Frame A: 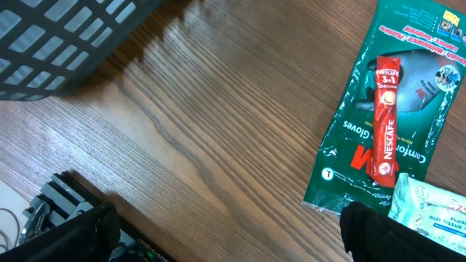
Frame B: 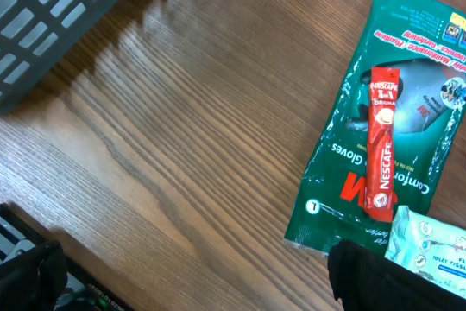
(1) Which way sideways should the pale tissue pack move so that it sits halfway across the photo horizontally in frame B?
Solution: left
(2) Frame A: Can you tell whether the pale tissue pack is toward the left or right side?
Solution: right
